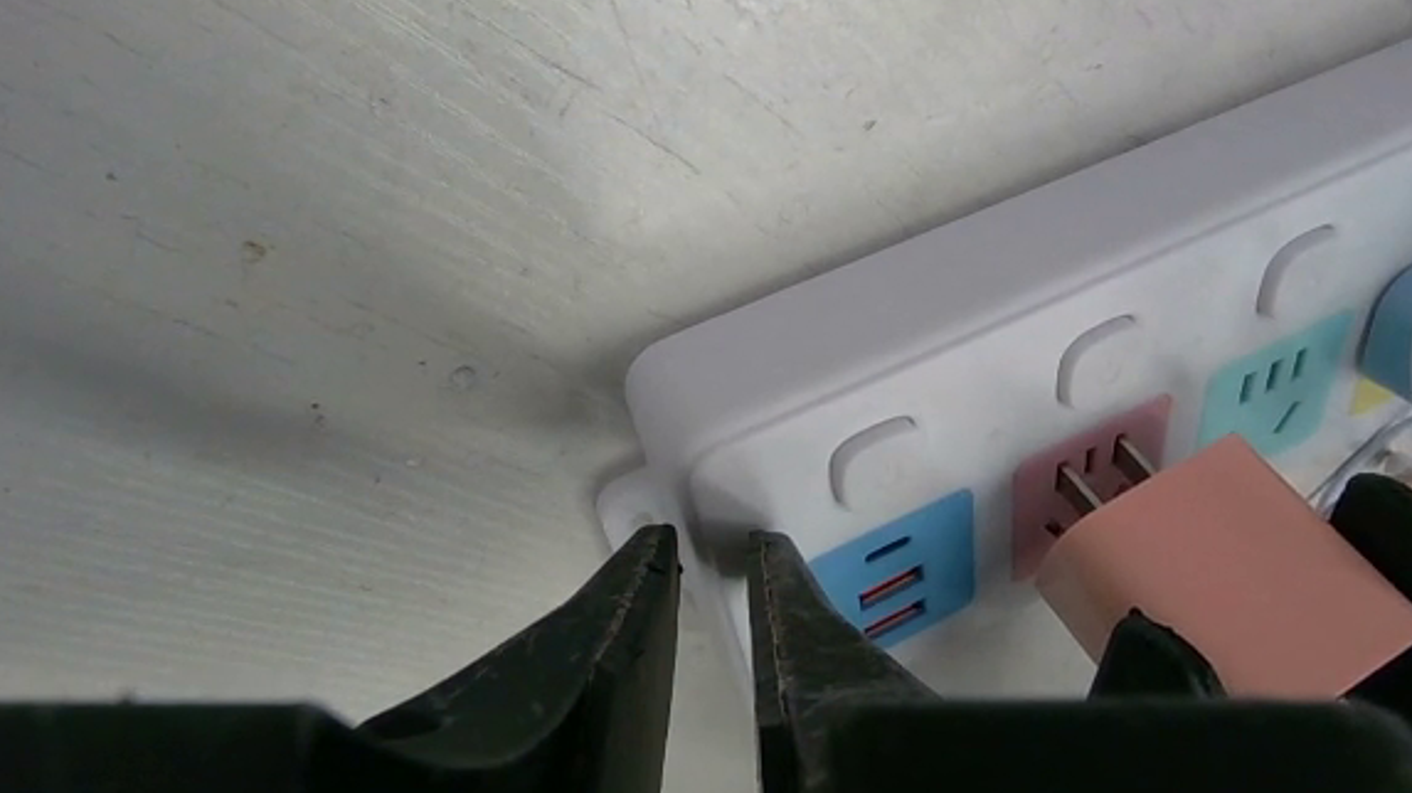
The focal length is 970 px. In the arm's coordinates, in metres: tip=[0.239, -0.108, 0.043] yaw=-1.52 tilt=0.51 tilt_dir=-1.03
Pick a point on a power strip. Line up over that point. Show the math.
Power strip: at (1011, 311)
Where the gripper would land: (710, 551)
Error right in the image ≈ 0.049 m
Error up in the image ≈ 0.033 m
Image right, in the arm's axes = (cos(yaw), sin(yaw)) = (cos(-1.52), sin(-1.52)) = (0.051, -0.999)
Image up, in the arm's axes = (-sin(yaw), cos(yaw)) = (0.999, 0.051)
Move = error right · image right + error up · image up = 0.049 · (0.051, -0.999) + 0.033 · (0.999, 0.051) = (0.035, -0.047) m
New position = tip + move = (0.239, -0.108) + (0.035, -0.047) = (0.274, -0.155) m
Length of the move = √(0.035² + (-0.047)²) = 0.059 m
Lined up before moving (within 0.02 m)? 0.059 ≥ 0.02, so no
